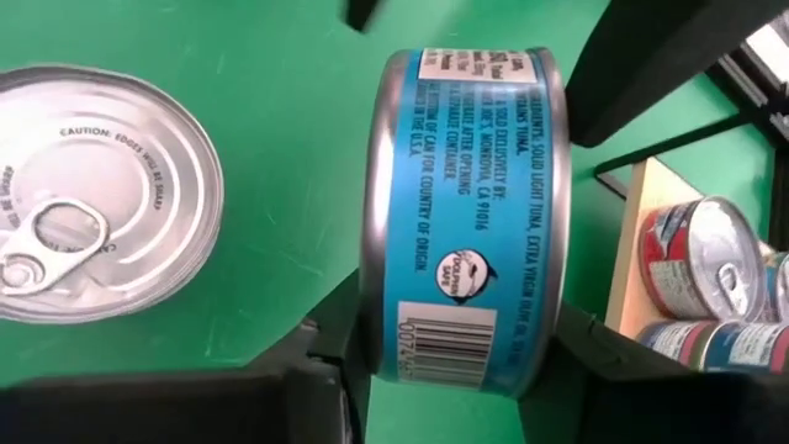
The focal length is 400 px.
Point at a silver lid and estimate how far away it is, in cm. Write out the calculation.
Position in the image: (111, 162)
Endpoints: (111, 73), (111, 315)
Size in the image = 315 - 73 = 242 px
True size ≈ 8.3 cm
Depth = focal length * true size / size in the image = 400 * 8.3 / 242 = 13.7 cm
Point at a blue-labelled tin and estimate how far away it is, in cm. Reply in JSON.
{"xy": [466, 201], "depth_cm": 6.7}
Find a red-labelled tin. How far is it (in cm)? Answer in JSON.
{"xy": [703, 269], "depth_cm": 24.8}
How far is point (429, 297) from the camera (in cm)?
7.0
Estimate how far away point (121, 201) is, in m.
0.134
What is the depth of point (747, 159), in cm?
45.3
